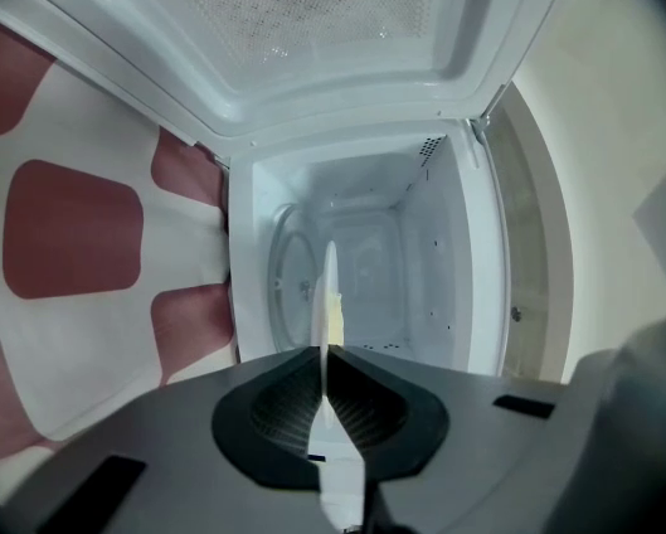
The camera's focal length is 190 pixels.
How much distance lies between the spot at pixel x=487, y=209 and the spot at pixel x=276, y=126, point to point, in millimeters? ~177 mm
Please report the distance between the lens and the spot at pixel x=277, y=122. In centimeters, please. ~11.5 cm
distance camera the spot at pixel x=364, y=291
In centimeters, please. ~39.9 cm
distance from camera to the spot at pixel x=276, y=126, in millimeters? ~119 mm
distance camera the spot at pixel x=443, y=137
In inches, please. ~5.1 in
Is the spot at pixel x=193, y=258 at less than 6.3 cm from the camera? no
